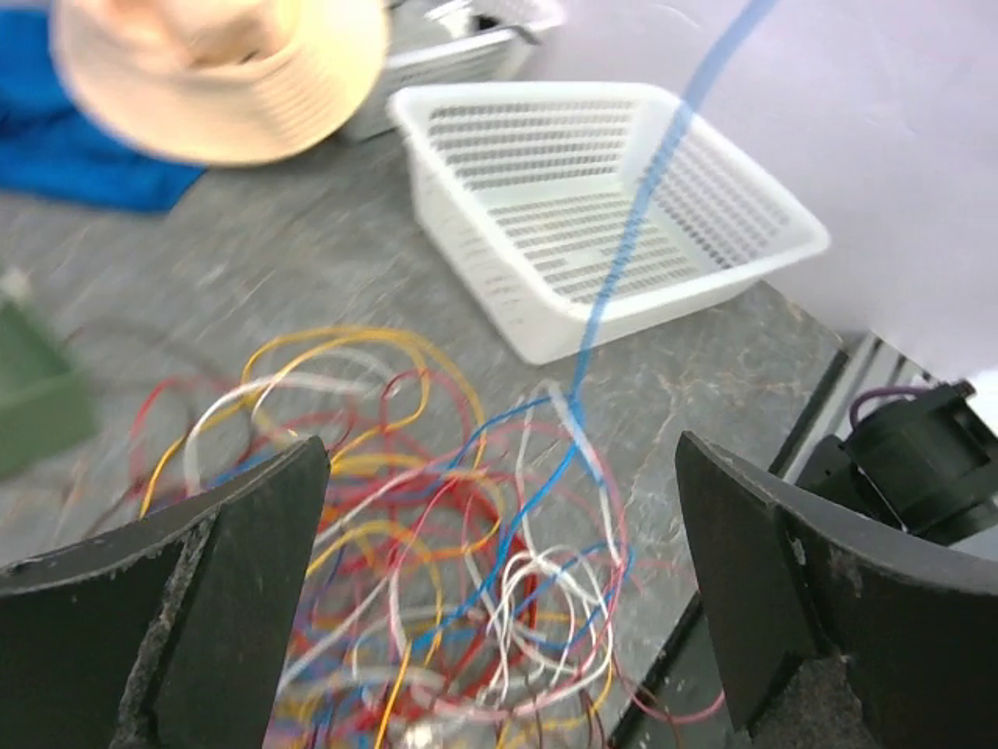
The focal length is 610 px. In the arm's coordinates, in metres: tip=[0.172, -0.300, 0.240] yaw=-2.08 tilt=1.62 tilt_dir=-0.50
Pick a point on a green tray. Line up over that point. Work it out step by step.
Green tray: pixel (47, 409)
Spot straight below the gripper: (380, 700)
Gap right in the image ≈ -0.189 m
Gap up in the image ≈ 0.109 m
Image right, in the arm's axes = (cos(yaw), sin(yaw)) = (cos(-2.08), sin(-2.08)) = (-0.487, -0.873)
Image up, in the arm's axes = (-sin(yaw), cos(yaw)) = (0.873, -0.487)
Move = gap right × image right + gap up × image up = -0.189 × (-0.487, -0.873) + 0.109 × (0.873, -0.487) = (0.187, 0.112) m
Goal = tip + move = (0.172, -0.300) + (0.187, 0.112) = (0.359, -0.188) m
Distance to move = √(0.187² + 0.112²) = 0.218 m
Already lined up (within 0.02 m)? 0.218 ≥ 0.02, so no
